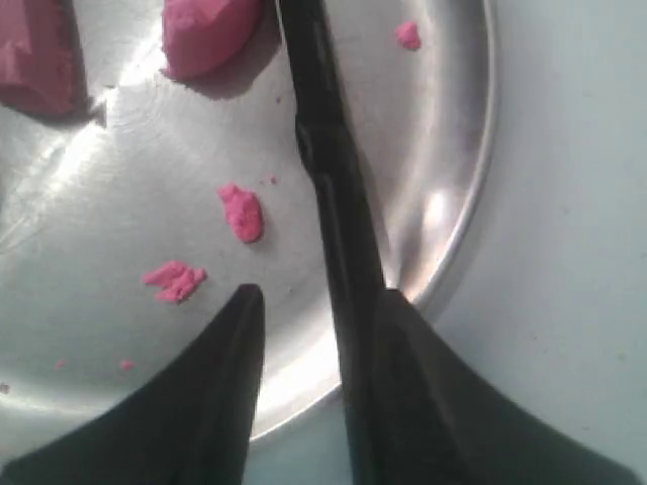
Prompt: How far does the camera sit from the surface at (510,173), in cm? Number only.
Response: 18.2

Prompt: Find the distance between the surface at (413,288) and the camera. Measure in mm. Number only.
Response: 173

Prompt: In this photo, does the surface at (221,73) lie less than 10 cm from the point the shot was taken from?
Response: no

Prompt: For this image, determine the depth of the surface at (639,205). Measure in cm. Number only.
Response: 18.2

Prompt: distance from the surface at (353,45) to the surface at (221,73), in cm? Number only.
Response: 5.0

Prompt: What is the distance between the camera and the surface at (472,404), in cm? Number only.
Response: 7.3

